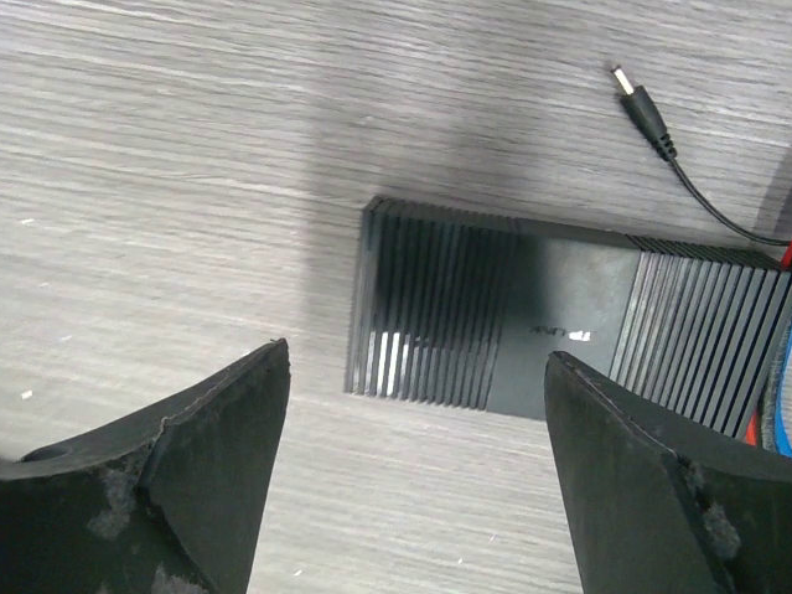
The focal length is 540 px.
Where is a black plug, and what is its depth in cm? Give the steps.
Pixel: (636, 101)
Opposite edges: (614, 69), (673, 157)
Size in the image = sqrt((673 - 614)^2 + (157 - 69)^2) = 106 px
Real size ≈ 3.6 cm
Distance = focal length * real size / size in the image = 540 * 3.6 / 106 = 18.3 cm
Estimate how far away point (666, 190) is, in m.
0.186
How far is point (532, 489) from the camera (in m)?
0.227
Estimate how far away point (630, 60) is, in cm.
17.5
